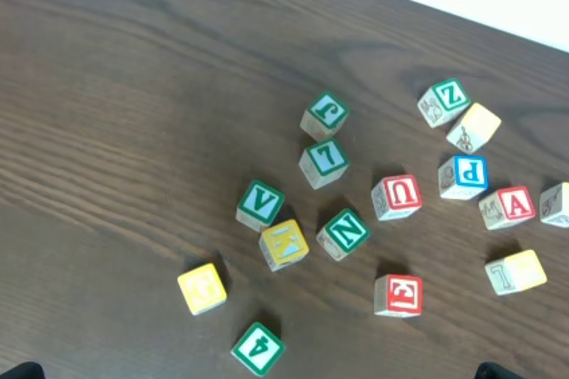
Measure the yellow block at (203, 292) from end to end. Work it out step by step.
True span ≈ 3.2 cm
Endpoints: (193, 269), (210, 307)
Span in the image = √((210 - 193)² + (307 - 269)²) = 42 px
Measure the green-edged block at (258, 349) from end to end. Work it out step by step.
True span ≈ 3.1 cm
Endpoints: (245, 366), (271, 334)
Span in the image = √((271 - 245)² + (366 - 334)²) = 41 px
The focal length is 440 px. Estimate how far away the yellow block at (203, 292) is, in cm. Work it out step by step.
Distance = focal length · true span / span in the image = 440 · 3.2 / 42 = 33.5 cm
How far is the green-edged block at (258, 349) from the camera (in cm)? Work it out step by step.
Distance = focal length · true span / span in the image = 440 · 3.1 / 41 = 33.3 cm
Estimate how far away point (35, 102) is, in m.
0.399
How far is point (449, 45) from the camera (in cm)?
46.0
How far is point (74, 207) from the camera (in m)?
0.376
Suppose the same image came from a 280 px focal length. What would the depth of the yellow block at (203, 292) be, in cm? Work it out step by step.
Distance = focal length · true span / span in the image = 280 · 3.2 / 42 = 21.3 cm
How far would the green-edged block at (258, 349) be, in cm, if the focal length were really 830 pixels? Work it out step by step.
Distance = focal length · true span / span in the image = 830 · 3.1 / 41 = 62.8 cm
